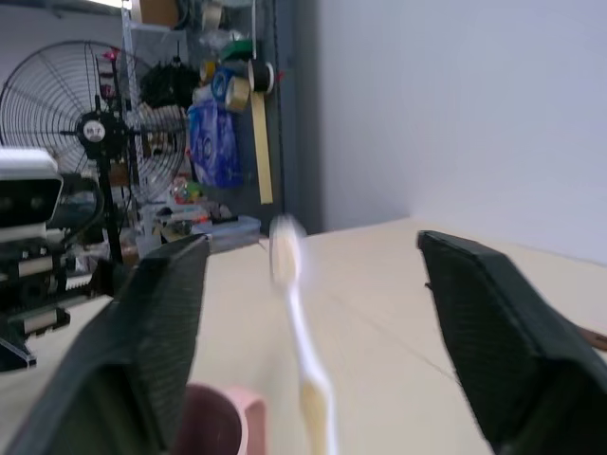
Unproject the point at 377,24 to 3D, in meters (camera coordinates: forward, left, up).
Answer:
(0.889, -0.190, 0.492)

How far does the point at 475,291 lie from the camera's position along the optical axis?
7.0 centimetres

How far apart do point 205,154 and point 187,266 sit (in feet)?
4.19

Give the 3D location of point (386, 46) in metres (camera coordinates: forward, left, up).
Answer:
(0.876, -0.209, 0.429)

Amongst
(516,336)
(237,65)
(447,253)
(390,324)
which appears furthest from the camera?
(237,65)

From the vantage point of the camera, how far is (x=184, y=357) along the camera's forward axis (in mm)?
76

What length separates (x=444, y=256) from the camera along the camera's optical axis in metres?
0.08

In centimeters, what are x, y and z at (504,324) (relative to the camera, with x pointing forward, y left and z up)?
(6.2, -3.4, -1.6)

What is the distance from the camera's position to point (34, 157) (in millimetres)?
223

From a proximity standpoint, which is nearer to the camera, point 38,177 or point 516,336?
point 516,336

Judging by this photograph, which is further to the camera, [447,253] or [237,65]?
[237,65]

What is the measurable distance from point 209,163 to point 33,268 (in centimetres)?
109.3

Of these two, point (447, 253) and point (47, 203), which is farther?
point (47, 203)

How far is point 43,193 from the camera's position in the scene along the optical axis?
22.3 cm

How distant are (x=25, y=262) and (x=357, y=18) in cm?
96.4

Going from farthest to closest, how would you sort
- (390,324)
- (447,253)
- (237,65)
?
(237,65) → (390,324) → (447,253)

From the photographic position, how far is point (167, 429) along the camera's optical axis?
0.225 ft

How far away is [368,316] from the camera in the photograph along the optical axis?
1.577 feet

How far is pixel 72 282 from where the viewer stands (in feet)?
0.78

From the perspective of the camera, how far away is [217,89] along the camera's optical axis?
3.790 ft

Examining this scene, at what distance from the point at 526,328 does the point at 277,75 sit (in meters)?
1.09

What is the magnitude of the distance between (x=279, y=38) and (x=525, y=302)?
110.5cm

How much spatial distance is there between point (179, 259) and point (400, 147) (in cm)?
88.4
